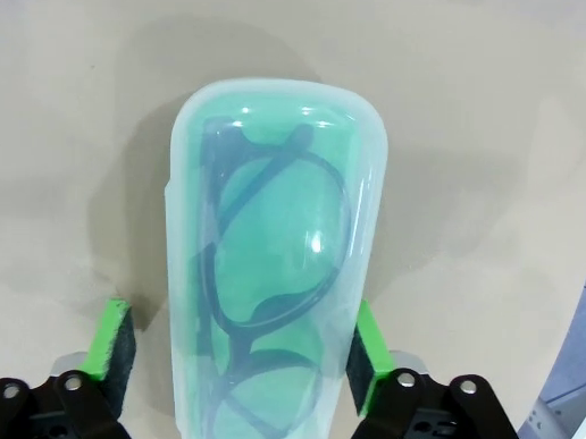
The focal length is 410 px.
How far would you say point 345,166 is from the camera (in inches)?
4.51

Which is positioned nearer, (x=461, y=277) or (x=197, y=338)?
(x=197, y=338)

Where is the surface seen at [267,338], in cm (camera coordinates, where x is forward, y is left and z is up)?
(12.4, 0.8, -3.7)

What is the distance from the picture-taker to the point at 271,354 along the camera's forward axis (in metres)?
0.126

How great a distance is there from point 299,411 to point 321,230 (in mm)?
68

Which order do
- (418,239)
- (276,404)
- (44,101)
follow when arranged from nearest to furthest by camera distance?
(44,101) → (276,404) → (418,239)

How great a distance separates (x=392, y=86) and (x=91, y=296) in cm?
13.3

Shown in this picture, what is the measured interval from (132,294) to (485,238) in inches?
5.73

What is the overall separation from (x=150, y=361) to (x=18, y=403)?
0.274 ft

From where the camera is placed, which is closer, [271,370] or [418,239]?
[271,370]

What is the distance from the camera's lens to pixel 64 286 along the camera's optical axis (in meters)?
0.137

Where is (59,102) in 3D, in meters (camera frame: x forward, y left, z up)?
(0.114, 0.075, 0.038)

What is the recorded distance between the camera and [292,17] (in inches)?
4.65

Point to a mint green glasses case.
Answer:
[271, 259]

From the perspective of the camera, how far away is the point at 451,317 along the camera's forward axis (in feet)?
0.583

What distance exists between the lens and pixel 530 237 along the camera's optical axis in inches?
6.72

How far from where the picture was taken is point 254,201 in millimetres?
112

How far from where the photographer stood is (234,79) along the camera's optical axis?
122 mm
